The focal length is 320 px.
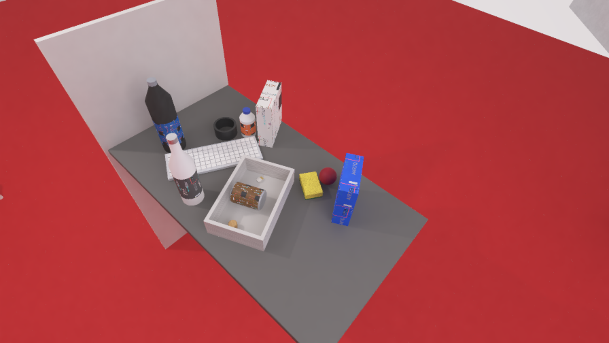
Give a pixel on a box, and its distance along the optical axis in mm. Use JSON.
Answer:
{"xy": [347, 189], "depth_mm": 968}

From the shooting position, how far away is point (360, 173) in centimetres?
101.2

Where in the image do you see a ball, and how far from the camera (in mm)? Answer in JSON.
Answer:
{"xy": [327, 175], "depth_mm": 1169}

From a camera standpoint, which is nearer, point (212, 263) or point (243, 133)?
point (243, 133)

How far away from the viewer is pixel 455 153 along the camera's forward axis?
8.560 feet

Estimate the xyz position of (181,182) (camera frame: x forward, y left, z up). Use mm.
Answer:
(1022, 393, -36)

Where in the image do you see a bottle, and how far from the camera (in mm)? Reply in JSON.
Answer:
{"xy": [163, 113], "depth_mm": 1119}

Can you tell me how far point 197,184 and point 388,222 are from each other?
0.669 metres

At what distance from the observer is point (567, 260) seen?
2.061 m

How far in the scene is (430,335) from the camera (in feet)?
5.686

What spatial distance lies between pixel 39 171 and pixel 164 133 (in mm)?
1716

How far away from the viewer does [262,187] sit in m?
1.189

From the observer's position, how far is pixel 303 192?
1.182 metres

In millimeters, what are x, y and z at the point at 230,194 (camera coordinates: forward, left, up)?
(1089, 250, -77)

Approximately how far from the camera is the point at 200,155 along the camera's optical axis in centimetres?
125.0

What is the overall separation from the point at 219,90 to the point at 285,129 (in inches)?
15.99

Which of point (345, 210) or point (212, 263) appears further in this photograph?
point (212, 263)

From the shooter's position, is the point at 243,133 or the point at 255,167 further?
the point at 243,133

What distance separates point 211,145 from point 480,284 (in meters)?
1.753

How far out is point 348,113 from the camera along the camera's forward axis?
2.842 m
